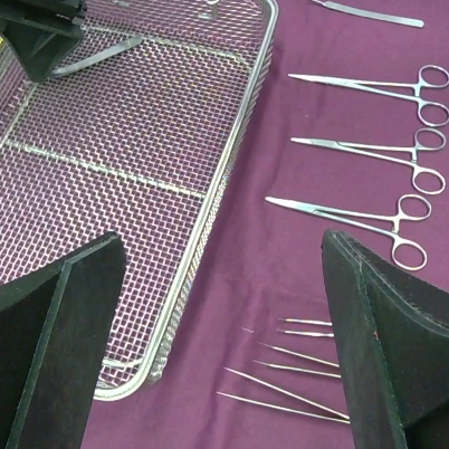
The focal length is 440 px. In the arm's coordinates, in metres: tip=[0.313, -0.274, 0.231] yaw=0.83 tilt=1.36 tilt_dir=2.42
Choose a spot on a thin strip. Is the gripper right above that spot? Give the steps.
Thin strip: pixel (235, 371)
Going straight down, the gripper lands at: (249, 337)
Error right in the image ~ -0.011 m
Error up in the image ~ -0.024 m
Image right, in the arm's axes = (cos(yaw), sin(yaw)) = (cos(0.83), sin(0.83)) = (0.675, 0.738)
Image up, in the arm's axes = (-sin(yaw), cos(yaw)) = (-0.738, 0.675)
Move = error right * image right + error up * image up = -0.011 * (0.675, 0.738) + (-0.024) * (-0.738, 0.675) = (0.010, -0.024) m
Target = tip + move = (0.313, -0.274) + (0.010, -0.024) = (0.323, -0.298) m
Distance to move = sqrt(0.010**2 + (-0.024)**2) = 0.026 m
Lined up (within 0.02 m)? 0.026 >= 0.02, so no
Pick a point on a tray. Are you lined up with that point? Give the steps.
Tray: pixel (24, 169)
Going straight down, the gripper lands at: (249, 337)
Error right in the image ~ -0.206 m
Error up in the image ~ 0.150 m
Image right, in the arm's axes = (cos(yaw), sin(yaw)) = (cos(0.83), sin(0.83)) = (0.675, 0.738)
Image up, in the arm's axes = (-sin(yaw), cos(yaw)) = (-0.738, 0.675)
Move = error right * image right + error up * image up = -0.206 * (0.675, 0.738) + 0.150 * (-0.738, 0.675) = (-0.250, -0.051) m
Target = tip + move = (0.313, -0.274) + (-0.250, -0.051) = (0.063, -0.325) m
Distance to move = sqrt((-0.250)**2 + (-0.051)**2) = 0.255 m
Lined up (within 0.02 m)? 0.255 >= 0.02, so no
